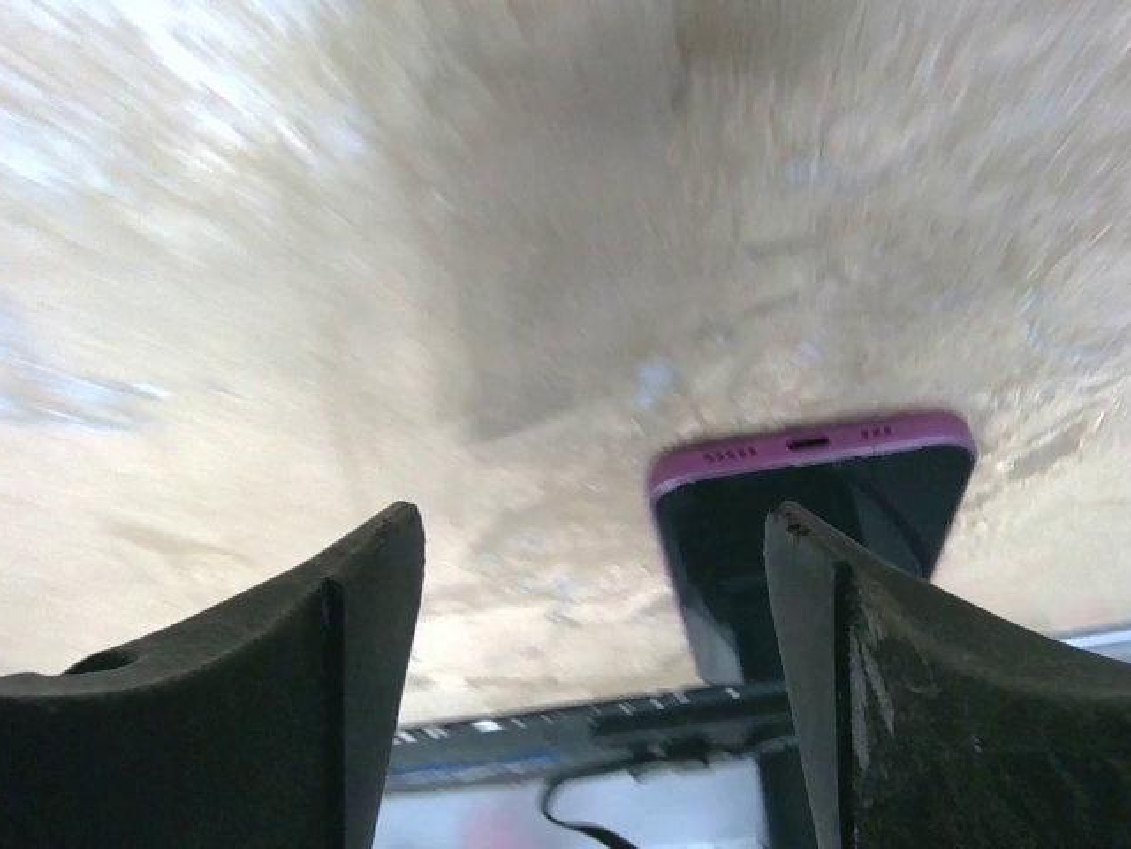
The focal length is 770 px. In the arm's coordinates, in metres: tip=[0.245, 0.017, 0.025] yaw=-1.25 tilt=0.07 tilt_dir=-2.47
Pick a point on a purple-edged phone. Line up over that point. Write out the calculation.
Purple-edged phone: at (877, 473)
Spot straight below the gripper: (593, 435)
Gap right in the picture ~ 0.060 m
Gap up in the picture ~ -0.006 m
Picture right, in the arm's axes = (cos(yaw), sin(yaw)) = (cos(-1.25), sin(-1.25)) = (0.315, -0.949)
Picture up, in the arm's axes = (-sin(yaw), cos(yaw)) = (0.949, 0.315)
Move = gap right * picture right + gap up * picture up = 0.060 * (0.315, -0.949) + (-0.006) * (0.949, 0.315) = (0.013, -0.059) m
Target = tip + move = (0.245, 0.017) + (0.013, -0.059) = (0.258, -0.042) m
Length of the move = sqrt(0.013**2 + (-0.059)**2) = 0.060 m
Lined up before moving (within 0.02 m)? 0.060 >= 0.02, so no
